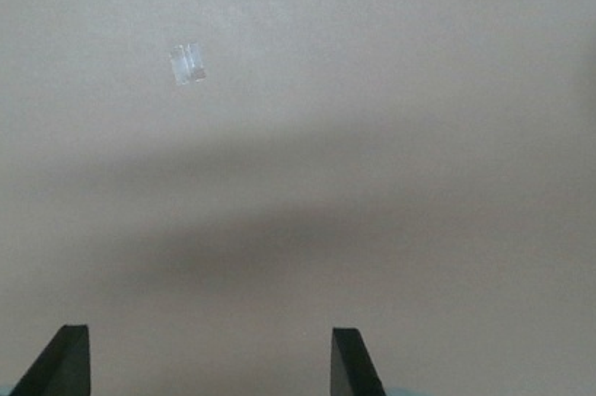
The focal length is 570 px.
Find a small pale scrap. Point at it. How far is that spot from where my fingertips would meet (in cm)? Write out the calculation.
Where the fingertips would meet: at (211, 350), depth ≈ 16.4 cm
Small pale scrap: at (185, 57), depth ≈ 44.7 cm
Forward = object depth - fingertip depth = 44.7 - 16.4 = 28.3 cm
Right of the fingertips ≈ -3.8 cm
Down from the fingertips ≈ -12.5 cm
Straight-line distance = sqrt(forward^2 + right^2 + down^2) = sqrt(28.3^2 + (-3.8)^2 + (-12.5)^2) = 31.2 cm
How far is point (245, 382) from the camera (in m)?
0.48
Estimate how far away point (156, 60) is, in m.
0.45
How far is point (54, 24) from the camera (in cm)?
44.1
